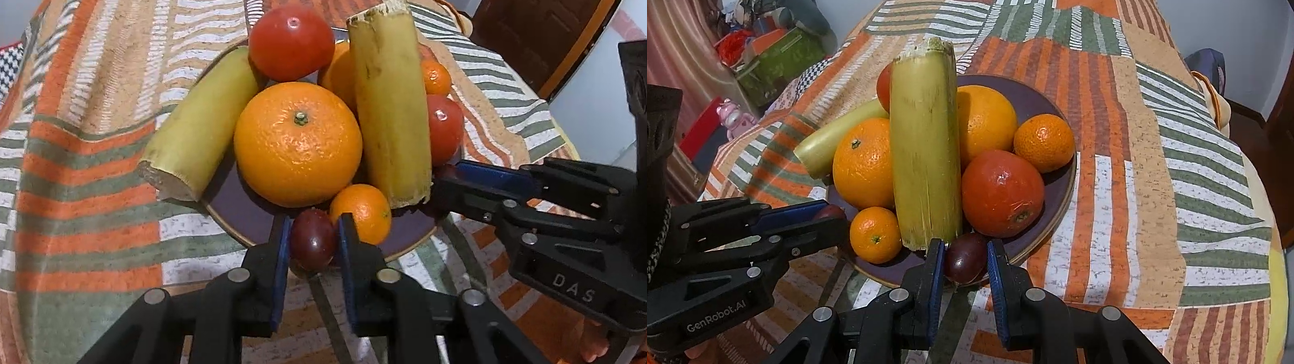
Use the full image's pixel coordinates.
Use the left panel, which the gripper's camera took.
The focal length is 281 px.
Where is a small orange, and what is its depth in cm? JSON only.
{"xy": [361, 211], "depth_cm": 13.0}
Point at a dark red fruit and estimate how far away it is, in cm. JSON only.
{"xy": [313, 239], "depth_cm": 11.0}
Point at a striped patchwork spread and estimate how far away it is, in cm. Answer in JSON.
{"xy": [101, 148], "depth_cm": 15.6}
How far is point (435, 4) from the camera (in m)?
0.402
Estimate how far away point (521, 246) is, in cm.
8.1
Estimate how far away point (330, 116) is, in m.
0.134
